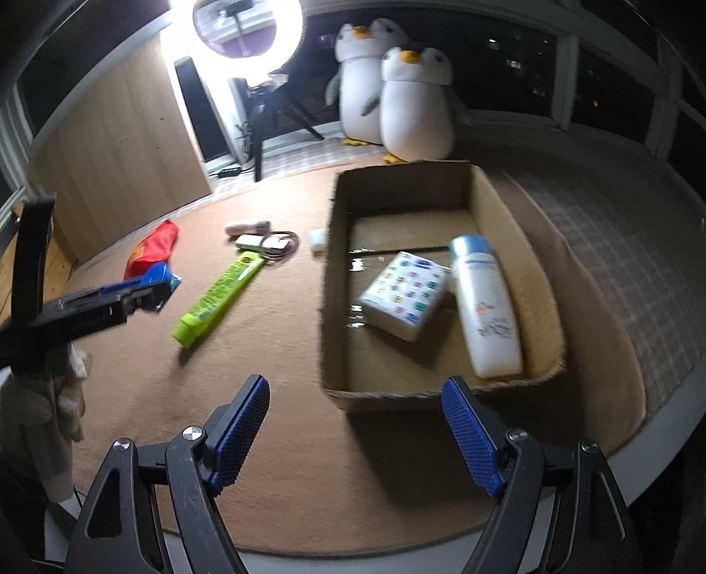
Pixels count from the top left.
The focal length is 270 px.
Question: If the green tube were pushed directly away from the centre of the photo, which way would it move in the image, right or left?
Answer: left

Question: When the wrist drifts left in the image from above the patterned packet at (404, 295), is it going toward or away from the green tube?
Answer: toward

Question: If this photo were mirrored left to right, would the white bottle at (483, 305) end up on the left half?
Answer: yes

